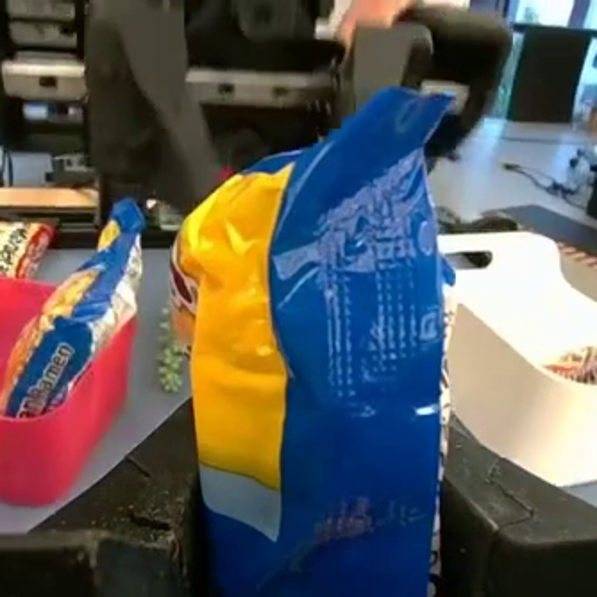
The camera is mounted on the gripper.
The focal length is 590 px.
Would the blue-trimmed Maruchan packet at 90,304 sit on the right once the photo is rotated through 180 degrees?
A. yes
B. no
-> A. yes
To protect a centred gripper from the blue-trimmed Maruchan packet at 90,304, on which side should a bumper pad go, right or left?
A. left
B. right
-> A. left
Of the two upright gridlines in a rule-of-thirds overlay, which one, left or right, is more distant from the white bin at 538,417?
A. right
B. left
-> B. left
